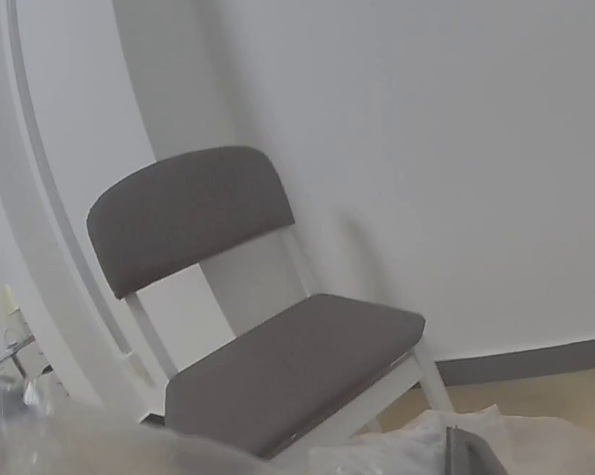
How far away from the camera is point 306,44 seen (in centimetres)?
84.1

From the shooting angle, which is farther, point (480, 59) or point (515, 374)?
point (515, 374)

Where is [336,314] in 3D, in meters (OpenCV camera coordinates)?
(0.063, 0.132, 0.638)

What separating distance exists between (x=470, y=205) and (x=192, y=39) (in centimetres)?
82.9

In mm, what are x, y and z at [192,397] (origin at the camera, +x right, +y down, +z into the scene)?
(-172, 239, 567)

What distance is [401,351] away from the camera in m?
0.465

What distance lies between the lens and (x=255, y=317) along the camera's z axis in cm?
92.8

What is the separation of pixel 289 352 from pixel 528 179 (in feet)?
1.861

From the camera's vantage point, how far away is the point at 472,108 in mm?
672

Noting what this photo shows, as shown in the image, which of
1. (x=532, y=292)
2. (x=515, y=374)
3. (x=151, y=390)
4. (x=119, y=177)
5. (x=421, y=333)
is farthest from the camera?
(x=151, y=390)

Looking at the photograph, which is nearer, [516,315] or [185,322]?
[516,315]

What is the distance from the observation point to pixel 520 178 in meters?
0.658

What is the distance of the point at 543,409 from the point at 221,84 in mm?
1163

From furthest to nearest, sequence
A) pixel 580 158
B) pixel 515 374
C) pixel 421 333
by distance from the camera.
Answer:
1. pixel 515 374
2. pixel 580 158
3. pixel 421 333

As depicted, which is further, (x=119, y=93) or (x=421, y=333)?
(x=119, y=93)

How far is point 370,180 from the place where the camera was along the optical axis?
862mm

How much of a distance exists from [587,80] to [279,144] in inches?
28.93

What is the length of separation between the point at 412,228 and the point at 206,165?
47.0cm

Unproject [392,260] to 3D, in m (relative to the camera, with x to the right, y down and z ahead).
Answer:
(0.231, 0.058, 0.900)

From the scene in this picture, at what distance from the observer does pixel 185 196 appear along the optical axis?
74.0 centimetres

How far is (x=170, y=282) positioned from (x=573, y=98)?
992 millimetres

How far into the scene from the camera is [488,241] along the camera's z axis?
0.741m

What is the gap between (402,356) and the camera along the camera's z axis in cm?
50.4
